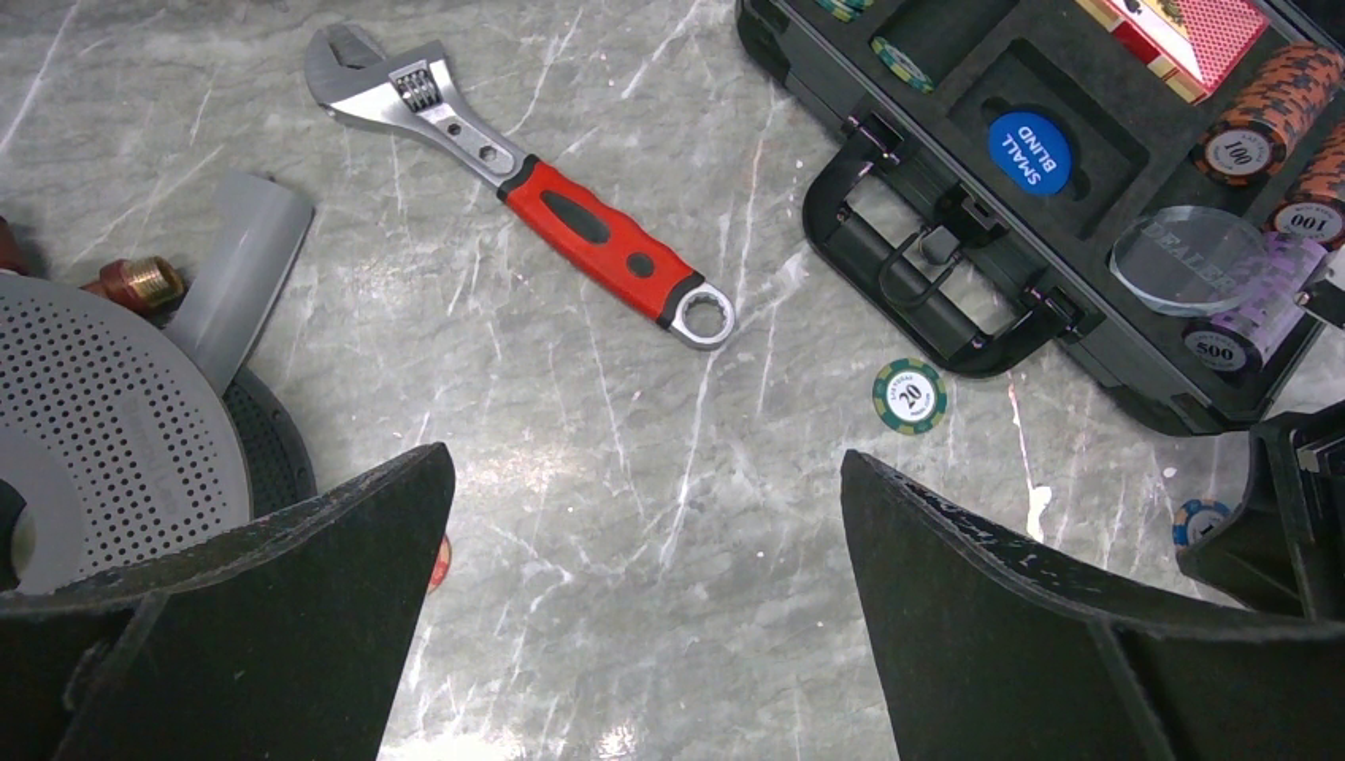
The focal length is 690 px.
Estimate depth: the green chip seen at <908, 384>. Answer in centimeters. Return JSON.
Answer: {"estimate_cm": 35.8}
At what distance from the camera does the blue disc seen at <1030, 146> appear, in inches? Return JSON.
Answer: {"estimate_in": 13.9}
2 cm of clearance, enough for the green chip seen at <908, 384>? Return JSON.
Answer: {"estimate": false}
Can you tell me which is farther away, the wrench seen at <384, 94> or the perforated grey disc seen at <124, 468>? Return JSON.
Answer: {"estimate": "wrench"}
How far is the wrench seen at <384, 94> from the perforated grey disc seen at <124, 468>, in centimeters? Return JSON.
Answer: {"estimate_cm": 20.6}
